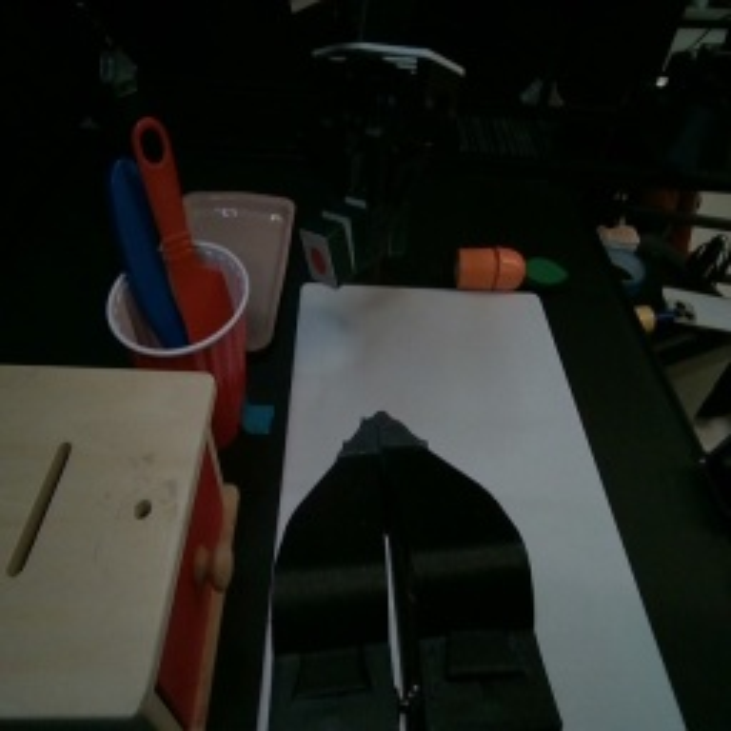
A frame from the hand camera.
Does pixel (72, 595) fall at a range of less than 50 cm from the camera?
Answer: yes
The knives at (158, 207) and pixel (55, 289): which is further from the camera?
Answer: pixel (55, 289)
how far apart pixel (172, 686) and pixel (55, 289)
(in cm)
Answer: 40.6
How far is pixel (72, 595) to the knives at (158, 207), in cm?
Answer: 20.0
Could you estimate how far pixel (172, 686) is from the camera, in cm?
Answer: 22.2
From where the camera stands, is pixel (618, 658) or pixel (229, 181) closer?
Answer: pixel (618, 658)
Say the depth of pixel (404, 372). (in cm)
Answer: 44.3
